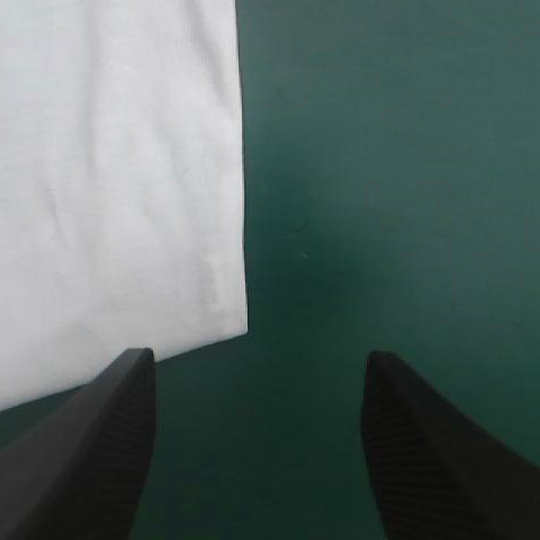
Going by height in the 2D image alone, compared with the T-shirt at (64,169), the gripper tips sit lower.
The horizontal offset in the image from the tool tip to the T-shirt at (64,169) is 2.8 in to the left.
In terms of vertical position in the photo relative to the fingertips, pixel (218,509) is further down.
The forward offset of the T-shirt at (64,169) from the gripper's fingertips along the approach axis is 3.8 in.
